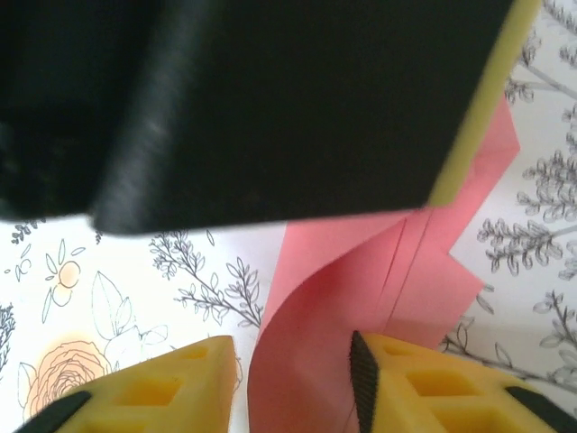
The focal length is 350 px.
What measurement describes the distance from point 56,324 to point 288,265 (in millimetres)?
97

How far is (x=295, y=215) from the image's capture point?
0.035 m

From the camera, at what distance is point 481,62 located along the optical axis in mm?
40

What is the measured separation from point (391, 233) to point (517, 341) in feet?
0.139

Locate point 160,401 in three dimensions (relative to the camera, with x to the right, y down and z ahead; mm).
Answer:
(-27, 38, 71)

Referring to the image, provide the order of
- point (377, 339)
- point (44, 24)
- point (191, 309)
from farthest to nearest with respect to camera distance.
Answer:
point (191, 309)
point (377, 339)
point (44, 24)

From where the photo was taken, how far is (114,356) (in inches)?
4.84

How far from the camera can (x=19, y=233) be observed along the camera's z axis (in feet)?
0.493

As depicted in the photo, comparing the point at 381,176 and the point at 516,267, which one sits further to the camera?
the point at 516,267

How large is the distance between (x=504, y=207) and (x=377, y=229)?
36 mm

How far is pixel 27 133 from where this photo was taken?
0.098ft

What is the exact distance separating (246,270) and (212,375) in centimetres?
4.8

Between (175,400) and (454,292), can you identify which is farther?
(454,292)

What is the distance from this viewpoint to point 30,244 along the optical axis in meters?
0.147

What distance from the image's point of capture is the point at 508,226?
0.097m

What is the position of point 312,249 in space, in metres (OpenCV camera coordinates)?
(0.006, 0.010, 0.104)

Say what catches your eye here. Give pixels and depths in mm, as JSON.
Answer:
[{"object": "paper", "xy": [342, 271], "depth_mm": 103}]

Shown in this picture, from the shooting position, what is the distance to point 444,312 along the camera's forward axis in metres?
0.097
